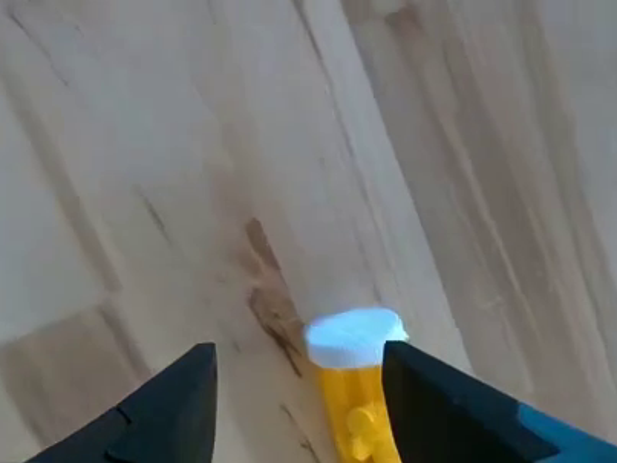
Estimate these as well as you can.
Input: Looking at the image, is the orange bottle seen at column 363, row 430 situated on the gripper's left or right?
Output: Right
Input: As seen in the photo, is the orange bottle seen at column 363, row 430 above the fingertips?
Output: No
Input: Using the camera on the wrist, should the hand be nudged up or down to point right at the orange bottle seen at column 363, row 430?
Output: Down
